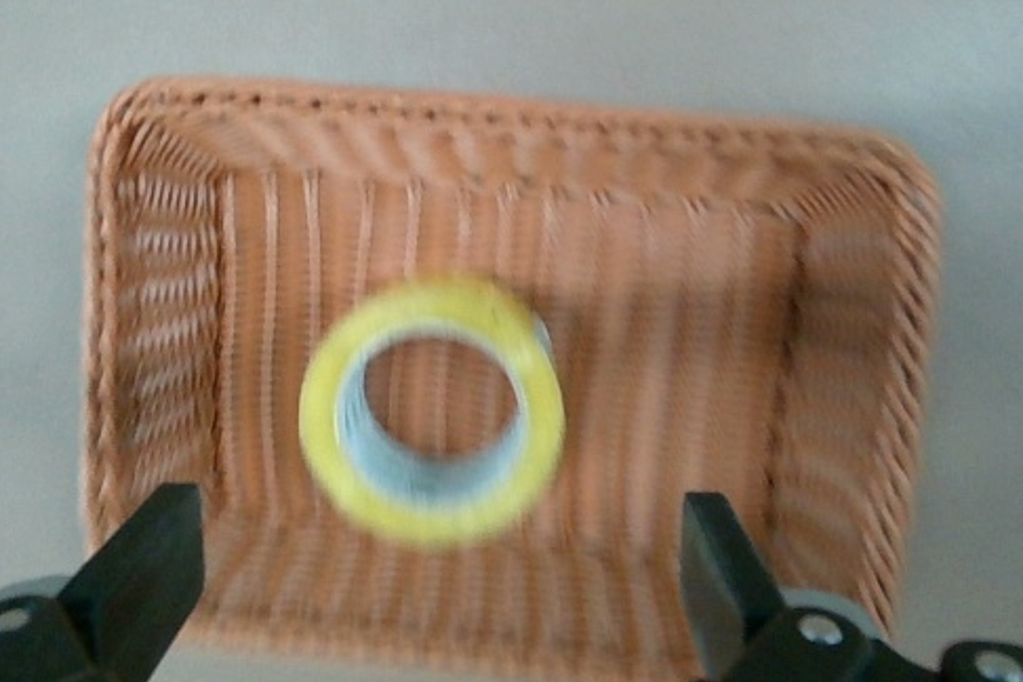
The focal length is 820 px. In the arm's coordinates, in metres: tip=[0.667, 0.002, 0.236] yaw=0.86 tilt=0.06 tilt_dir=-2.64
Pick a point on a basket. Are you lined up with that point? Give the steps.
Basket: at (510, 114)
Spot straight below the gripper: (495, 346)
Offset right in the picture ≈ 0.008 m
Offset up in the picture ≈ 0.097 m
Picture right, in the arm's axes = (cos(yaw), sin(yaw)) = (cos(0.86), sin(0.86)) = (0.652, 0.758)
Picture up, in the arm's axes = (-sin(yaw), cos(yaw)) = (-0.758, 0.652)
Move = offset right × picture right + offset up × picture up = 0.008 × (0.652, 0.758) + 0.097 × (-0.758, 0.652) = (-0.068, 0.069) m
Target = tip + move = (0.667, 0.002) + (-0.068, 0.069) = (0.599, 0.071) m
Length of the move = √((-0.068)² + 0.069²) = 0.097 m
Lined up (within 0.02 m)? 0.097 ≥ 0.02, so no
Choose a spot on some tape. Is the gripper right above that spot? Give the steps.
Tape: at (426, 508)
Spot straight below the gripper: (495, 346)
Offset right in the picture ≈ -0.033 m
Offset up in the picture ≈ -0.072 m
Picture right, in the arm's axes = (cos(yaw), sin(yaw)) = (cos(0.86), sin(0.86)) = (0.652, 0.758)
Picture up, in the arm's axes = (-sin(yaw), cos(yaw)) = (-0.758, 0.652)
Move = offset right × picture right + offset up × picture up = -0.033 × (0.652, 0.758) + (-0.072) × (-0.758, 0.652) = (0.033, -0.072) m
Target = tip + move = (0.667, 0.002) + (0.033, -0.072) = (0.700, -0.070) m
Length of the move = √(0.033² + (-0.072)²) = 0.079 m
Lined up (within 0.02 m)? 0.079 ≥ 0.02, so no
